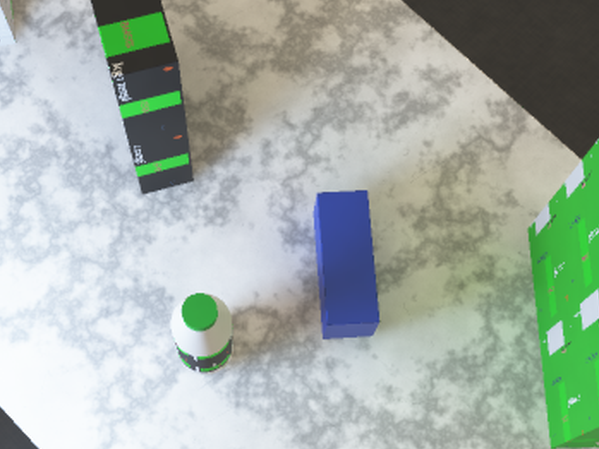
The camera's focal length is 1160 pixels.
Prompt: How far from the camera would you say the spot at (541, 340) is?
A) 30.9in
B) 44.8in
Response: B

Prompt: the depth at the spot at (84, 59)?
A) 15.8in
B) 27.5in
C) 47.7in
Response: C

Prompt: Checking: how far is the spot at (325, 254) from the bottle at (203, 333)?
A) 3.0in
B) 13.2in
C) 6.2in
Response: C

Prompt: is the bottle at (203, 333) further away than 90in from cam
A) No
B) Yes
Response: A

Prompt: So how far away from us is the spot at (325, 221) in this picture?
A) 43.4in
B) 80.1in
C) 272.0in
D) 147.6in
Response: A

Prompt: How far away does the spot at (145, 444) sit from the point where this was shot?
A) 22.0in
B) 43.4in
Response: B

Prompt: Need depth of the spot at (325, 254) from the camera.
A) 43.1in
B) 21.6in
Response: A

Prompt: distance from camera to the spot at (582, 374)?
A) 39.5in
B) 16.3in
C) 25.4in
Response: A

